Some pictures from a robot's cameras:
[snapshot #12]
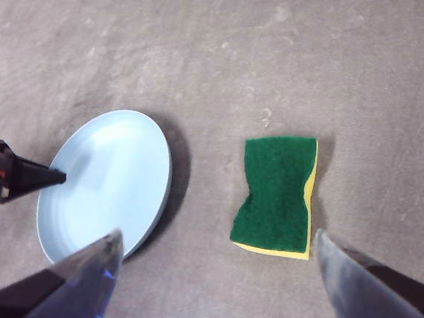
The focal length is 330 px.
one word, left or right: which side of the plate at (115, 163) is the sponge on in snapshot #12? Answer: right
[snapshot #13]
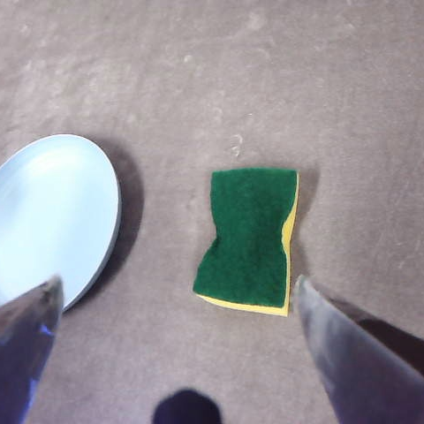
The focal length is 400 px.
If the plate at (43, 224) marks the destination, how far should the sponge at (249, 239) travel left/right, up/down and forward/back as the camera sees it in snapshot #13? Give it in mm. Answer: left by 192 millimeters, up by 7 millimeters, forward by 137 millimeters
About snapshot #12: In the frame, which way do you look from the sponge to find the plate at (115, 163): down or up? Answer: up
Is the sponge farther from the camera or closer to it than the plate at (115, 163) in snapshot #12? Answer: closer
